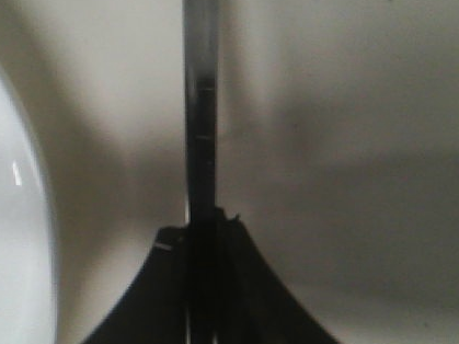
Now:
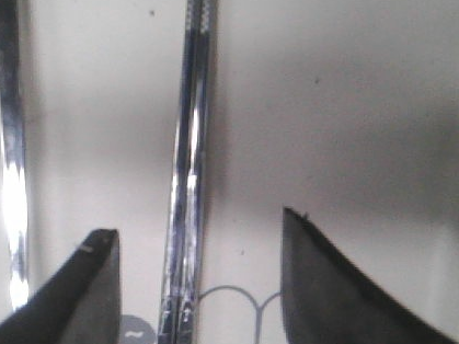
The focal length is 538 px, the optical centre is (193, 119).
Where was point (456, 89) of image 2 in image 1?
out of view
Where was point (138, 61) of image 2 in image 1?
[371, 58]
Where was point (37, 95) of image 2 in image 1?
[234, 104]
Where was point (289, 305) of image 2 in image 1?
on the gripper
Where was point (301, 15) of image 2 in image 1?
out of view
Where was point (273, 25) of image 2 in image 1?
out of view
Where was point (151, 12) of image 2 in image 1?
out of view
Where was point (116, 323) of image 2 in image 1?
on the gripper
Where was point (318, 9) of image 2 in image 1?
out of view
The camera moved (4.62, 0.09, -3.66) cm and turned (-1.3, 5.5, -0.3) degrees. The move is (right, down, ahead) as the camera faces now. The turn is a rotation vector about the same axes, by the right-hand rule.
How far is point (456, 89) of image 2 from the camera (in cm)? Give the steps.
In image 1: out of view, so can't triangulate
Depth by eye ~ 16.2 cm
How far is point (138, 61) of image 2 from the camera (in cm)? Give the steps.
In image 1: (371, 58)
Lens distortion: small
Corrected for the turn = (371, 58) rotated by (1.3, -5.5, 0.3) degrees = (316, 48)
Disparity in x = 316 - 138 = 178 px
Pixels from centre = 316 - 193 = 123 px
Depth = (focal length * move right - pixels from centre * move ahead) / disparity = (538 * 4.62 - 123 * (-3.66)) / 178 = (2485.56 - (-450.18)) / 178 = 2935.74 / 178 = 16.5 cm
